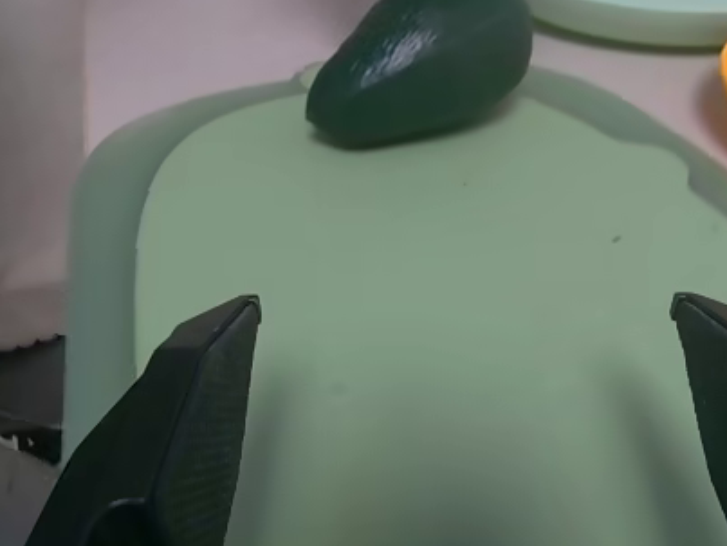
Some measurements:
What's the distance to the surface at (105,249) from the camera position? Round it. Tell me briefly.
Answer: It's about 23 cm away.
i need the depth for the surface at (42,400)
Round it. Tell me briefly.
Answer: Estimated at 115 cm.
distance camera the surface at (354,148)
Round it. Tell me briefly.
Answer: 27 cm.
